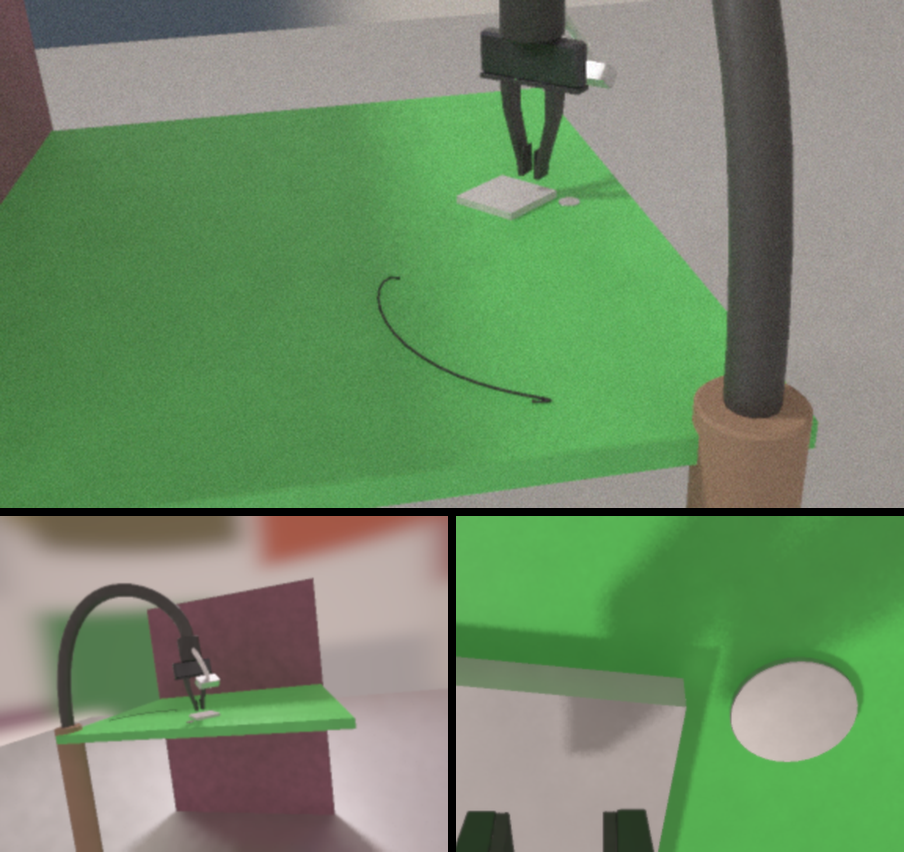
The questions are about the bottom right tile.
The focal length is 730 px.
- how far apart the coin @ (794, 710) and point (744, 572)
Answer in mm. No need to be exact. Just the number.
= 32
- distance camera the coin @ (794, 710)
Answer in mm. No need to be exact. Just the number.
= 150
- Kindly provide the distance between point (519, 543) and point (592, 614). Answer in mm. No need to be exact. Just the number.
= 19
